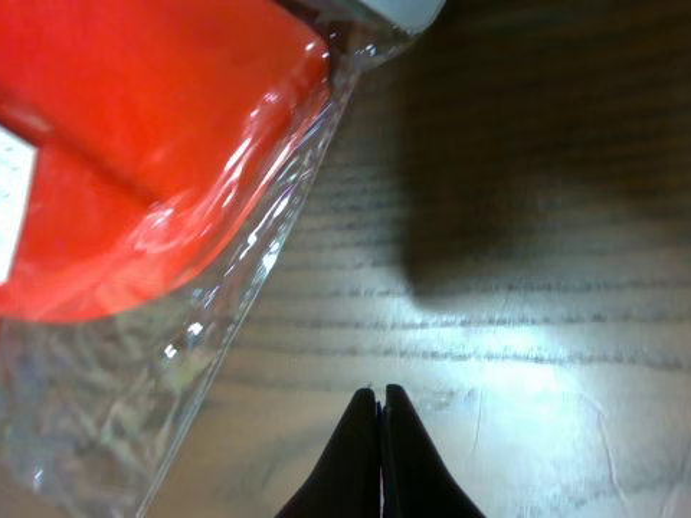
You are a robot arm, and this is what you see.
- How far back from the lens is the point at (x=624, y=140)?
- about 91 millimetres
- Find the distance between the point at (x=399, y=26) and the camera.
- about 98 millimetres
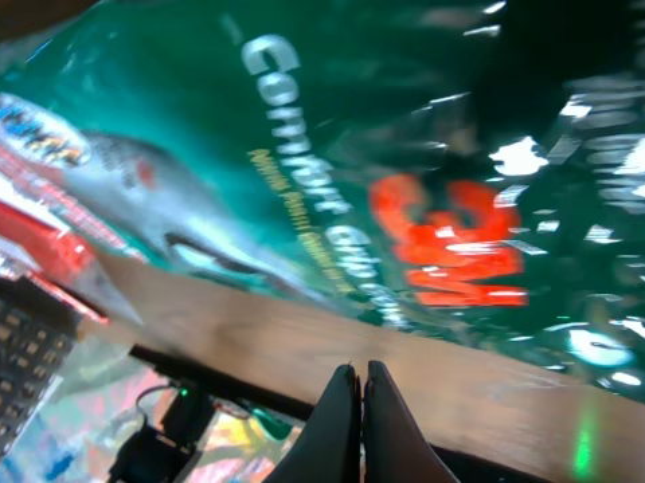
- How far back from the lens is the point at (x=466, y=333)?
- about 145 millimetres
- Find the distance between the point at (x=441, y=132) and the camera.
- about 78 millimetres
